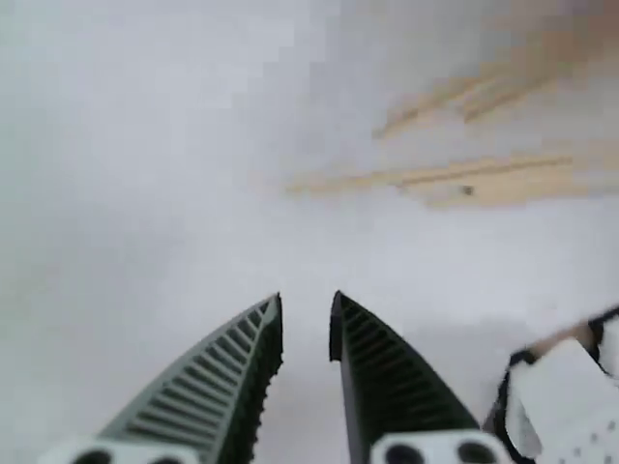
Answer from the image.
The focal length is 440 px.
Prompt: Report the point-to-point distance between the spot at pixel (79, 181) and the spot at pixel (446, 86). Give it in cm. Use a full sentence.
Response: The direct distance between the spot at pixel (79, 181) and the spot at pixel (446, 86) works out to 19.7 cm.

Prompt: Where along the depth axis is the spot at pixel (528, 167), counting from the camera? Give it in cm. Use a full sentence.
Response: From the lens, the spot at pixel (528, 167) is about 22.0 cm away.

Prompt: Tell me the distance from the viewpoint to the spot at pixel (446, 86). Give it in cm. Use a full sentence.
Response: The range from the camera to the spot at pixel (446, 86) is 21.1 cm.

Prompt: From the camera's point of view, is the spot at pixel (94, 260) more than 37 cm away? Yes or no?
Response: no

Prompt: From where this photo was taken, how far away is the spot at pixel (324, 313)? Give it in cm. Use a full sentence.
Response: The camera sees the spot at pixel (324, 313) at a depth of 25.5 cm.

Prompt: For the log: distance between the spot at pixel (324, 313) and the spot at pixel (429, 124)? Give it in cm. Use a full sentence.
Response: The segment joining the spot at pixel (324, 313) and the spot at pixel (429, 124) has a length of 11.9 cm.

